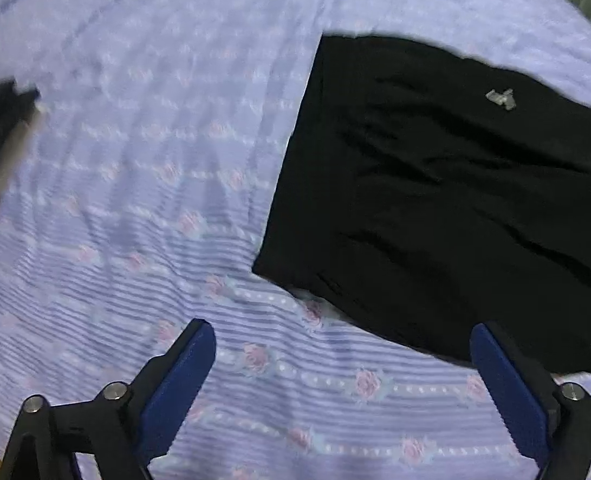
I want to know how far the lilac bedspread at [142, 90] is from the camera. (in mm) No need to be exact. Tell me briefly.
It's 381 mm away.
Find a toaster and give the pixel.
I can't answer that: there isn't a toaster in the photo.
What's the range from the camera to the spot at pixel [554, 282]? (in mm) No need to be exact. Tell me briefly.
Depth: 227 mm.
